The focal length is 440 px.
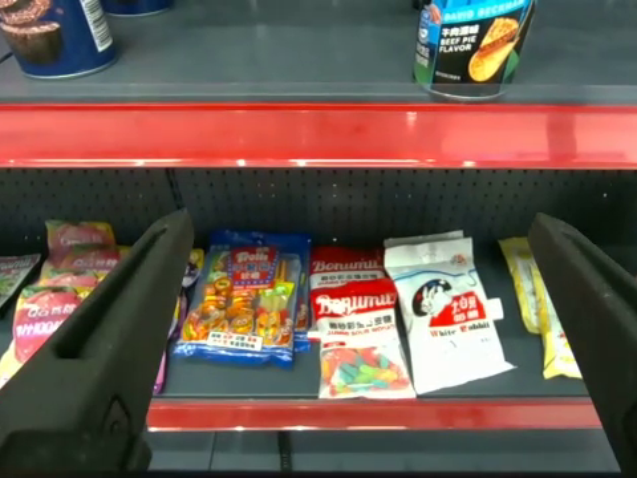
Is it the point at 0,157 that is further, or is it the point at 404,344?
the point at 404,344

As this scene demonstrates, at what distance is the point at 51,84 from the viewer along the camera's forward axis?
29.4 cm

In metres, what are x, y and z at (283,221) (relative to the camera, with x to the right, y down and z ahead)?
(-0.060, -0.028, 0.715)

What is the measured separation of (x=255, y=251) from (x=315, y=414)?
26.4cm

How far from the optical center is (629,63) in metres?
0.297

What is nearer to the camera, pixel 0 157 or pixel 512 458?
pixel 0 157

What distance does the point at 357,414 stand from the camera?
548 millimetres

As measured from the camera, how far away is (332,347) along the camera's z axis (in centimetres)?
57.6

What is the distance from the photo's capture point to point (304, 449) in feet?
2.831

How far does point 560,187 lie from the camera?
0.670 meters

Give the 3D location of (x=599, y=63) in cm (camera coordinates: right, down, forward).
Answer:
(19.4, -12.2, 29.5)

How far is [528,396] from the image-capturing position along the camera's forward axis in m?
0.547

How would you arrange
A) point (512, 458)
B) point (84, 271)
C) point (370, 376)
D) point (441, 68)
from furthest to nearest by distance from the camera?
1. point (512, 458)
2. point (84, 271)
3. point (370, 376)
4. point (441, 68)

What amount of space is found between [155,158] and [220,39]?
5.39 inches

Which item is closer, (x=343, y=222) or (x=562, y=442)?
(x=343, y=222)

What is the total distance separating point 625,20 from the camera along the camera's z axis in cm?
37.2

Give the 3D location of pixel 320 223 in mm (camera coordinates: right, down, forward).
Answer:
(1, -24, 718)

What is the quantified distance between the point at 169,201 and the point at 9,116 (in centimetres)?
42.0

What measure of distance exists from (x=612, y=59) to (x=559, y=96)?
0.275 feet

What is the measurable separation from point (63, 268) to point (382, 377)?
532 mm

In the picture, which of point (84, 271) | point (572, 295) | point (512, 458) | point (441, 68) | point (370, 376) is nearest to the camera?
point (572, 295)

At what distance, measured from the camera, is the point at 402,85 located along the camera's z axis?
0.902 feet

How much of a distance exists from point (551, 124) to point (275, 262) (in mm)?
470
